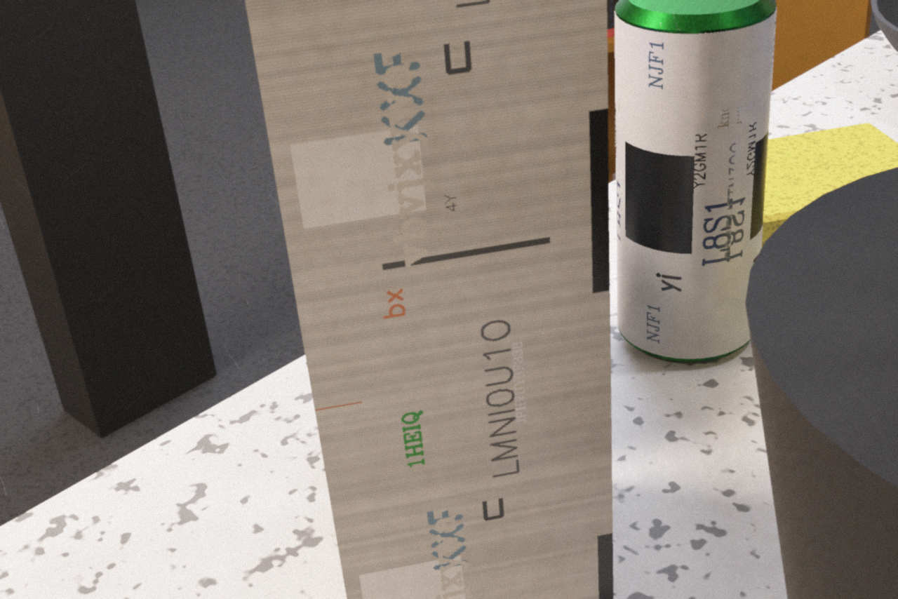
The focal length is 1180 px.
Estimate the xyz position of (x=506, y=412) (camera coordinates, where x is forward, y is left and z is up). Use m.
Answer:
(0.283, -0.014, -0.027)

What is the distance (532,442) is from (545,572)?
0.04 meters

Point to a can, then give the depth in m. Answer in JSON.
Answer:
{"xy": [689, 170], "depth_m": 0.400}

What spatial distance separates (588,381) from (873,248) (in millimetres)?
75

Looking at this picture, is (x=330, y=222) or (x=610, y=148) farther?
(x=610, y=148)

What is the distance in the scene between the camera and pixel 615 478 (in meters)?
0.39

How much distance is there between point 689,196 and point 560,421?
0.14 metres

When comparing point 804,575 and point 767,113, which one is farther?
point 767,113

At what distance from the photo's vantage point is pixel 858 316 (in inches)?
8.62

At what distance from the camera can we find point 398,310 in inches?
10.37

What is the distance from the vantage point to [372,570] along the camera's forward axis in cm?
30.0

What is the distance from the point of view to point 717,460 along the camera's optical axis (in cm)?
39.5

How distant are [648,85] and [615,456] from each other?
125mm

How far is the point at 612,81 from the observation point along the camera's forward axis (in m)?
2.25

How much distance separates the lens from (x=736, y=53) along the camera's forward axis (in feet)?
1.25

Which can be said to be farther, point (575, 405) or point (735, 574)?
point (735, 574)

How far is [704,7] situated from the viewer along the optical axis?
1.252 feet

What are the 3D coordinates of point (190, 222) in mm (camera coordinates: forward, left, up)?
(2337, 510, 152)
